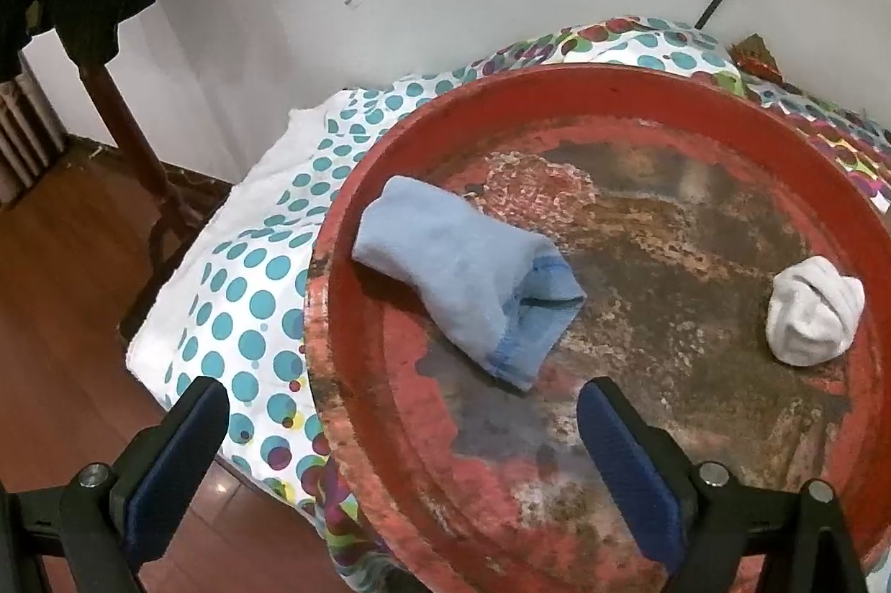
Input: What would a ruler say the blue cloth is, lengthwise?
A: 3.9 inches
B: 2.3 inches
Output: A
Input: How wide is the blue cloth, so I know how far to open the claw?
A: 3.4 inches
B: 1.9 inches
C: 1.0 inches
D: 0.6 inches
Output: B
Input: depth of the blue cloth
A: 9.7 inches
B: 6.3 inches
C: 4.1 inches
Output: B
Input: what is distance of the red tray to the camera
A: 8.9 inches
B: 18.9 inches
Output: A
